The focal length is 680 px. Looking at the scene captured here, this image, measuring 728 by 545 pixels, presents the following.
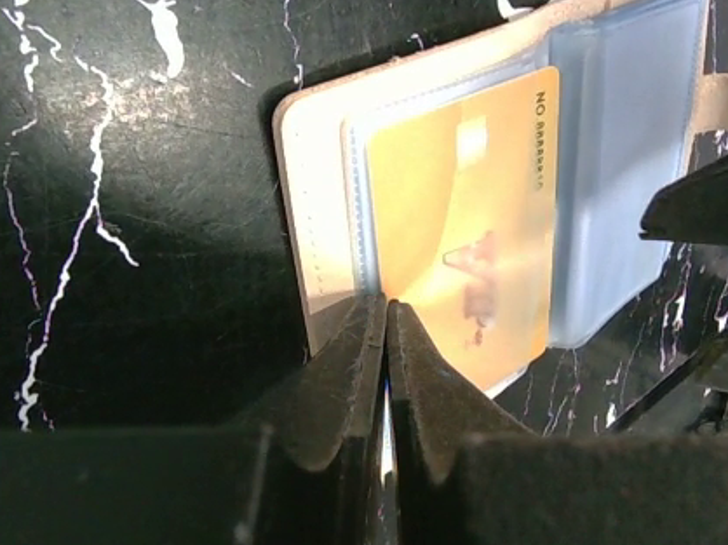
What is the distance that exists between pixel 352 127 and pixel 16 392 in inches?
2.82

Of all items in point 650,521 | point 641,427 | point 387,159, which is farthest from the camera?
point 641,427

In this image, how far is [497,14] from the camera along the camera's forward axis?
148mm

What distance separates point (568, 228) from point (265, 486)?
0.531 feet

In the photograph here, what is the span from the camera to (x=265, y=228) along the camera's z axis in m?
0.129

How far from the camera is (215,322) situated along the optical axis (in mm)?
130

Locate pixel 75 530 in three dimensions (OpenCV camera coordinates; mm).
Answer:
(-13, 12, 32)

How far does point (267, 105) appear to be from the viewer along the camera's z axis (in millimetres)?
119

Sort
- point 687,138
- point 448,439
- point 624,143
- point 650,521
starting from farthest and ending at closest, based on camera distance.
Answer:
point 687,138, point 624,143, point 448,439, point 650,521

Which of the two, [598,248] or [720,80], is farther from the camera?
[720,80]

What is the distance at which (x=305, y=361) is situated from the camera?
5.89 inches

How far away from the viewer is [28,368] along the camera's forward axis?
10.9cm

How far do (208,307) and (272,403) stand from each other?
0.043m

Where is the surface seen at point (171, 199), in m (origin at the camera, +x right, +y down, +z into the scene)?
(-0.032, -0.012, 0.114)

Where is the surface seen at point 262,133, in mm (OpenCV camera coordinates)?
(-18, -25, 120)

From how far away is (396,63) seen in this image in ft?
0.429

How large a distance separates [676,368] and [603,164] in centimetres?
20.2

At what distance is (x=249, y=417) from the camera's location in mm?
85

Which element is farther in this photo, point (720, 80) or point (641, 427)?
point (641, 427)

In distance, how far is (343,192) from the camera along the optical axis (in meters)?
0.132

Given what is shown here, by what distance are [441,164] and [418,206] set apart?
0.033 feet

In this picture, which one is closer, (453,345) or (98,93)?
(98,93)
